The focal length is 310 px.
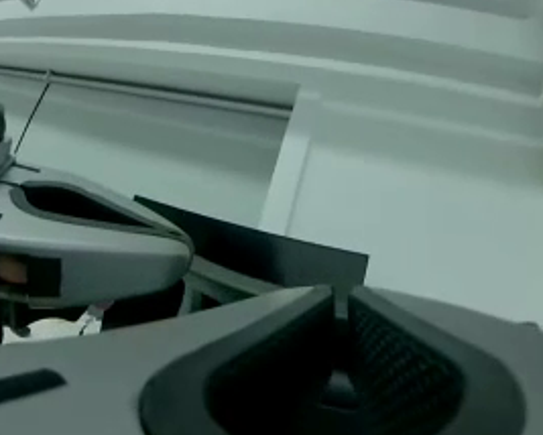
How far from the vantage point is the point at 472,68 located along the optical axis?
967 mm

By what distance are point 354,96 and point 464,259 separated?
2.633 feet

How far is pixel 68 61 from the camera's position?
1.732 m

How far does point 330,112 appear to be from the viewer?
120.6 cm

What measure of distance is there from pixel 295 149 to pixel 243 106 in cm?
54.5

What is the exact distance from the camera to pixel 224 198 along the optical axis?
4.974 ft

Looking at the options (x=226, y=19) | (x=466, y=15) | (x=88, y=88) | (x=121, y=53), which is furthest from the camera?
(x=88, y=88)

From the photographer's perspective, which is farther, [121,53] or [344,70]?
[121,53]

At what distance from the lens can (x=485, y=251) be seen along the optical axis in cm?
98.6

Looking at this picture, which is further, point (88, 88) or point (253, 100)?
point (88, 88)

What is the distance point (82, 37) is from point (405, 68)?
6.170ft

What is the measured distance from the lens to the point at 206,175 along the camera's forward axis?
1.559 m

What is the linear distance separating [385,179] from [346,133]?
9.86 inches

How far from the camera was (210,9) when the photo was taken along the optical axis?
3.830 ft

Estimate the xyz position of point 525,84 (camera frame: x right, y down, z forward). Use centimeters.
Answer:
(106.9, -52.1, 92.9)

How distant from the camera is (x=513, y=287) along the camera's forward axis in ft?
3.061

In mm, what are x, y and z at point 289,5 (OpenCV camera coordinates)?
(46, -874, 1078)

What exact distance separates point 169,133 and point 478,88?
1.580 metres

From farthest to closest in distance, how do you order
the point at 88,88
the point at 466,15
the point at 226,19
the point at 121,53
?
the point at 88,88
the point at 121,53
the point at 226,19
the point at 466,15

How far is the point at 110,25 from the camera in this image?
142.4cm

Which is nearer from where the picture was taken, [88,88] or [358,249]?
[358,249]

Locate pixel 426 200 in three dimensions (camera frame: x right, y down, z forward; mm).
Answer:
(581, -48, 1073)

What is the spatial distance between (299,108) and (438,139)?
59.1 centimetres
